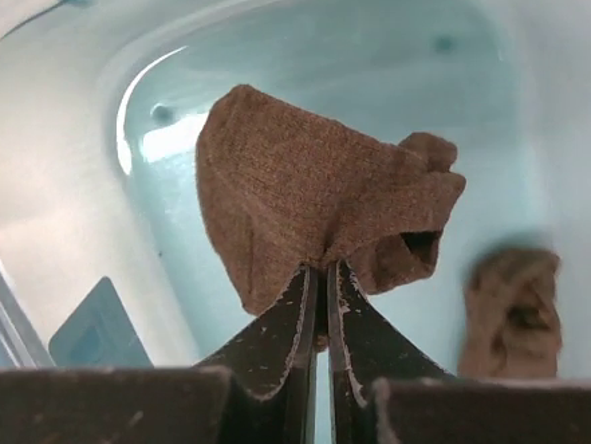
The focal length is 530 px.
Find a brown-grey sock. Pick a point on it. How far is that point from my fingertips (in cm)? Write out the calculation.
Where the fingertips would meet: pixel (323, 275), depth: about 14.9 cm
Brown-grey sock: pixel (513, 341), depth: about 26.2 cm
Ahead = object depth - fingertip depth = 26.2 - 14.9 = 11.3 cm
Right of the fingertips: about 9.3 cm
Down from the fingertips: about 4.8 cm
Total distance = sqrt(ahead^2 + right^2 + down^2) = sqrt(11.3^2 + 9.3^2 + 4.8^2) = 15.4 cm
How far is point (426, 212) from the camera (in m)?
0.144
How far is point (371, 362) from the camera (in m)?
0.081
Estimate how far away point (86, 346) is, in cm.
21.9
